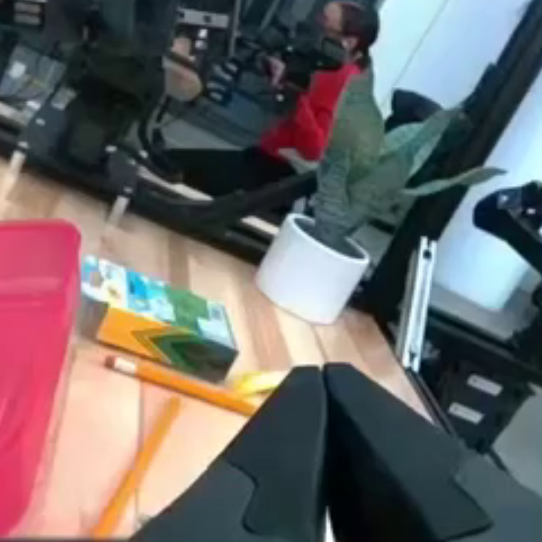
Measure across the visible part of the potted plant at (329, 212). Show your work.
Physical span ≈ 24.9 cm
Edge pixels: (256, 278), (444, 110)
Apparent span = √((444 - 256)² + (278 - 110)²) = 252 px
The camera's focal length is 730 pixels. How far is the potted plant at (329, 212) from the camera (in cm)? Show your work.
Distance from the camera = focal length · physical span / apparent span = 730 · 24.9 / 252 = 72.1 cm
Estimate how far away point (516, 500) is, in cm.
6.5
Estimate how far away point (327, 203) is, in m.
0.72
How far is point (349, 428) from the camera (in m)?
0.08
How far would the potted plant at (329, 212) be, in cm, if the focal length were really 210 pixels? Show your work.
Distance from the camera = focal length · physical span / apparent span = 210 · 24.9 / 252 = 20.8 cm
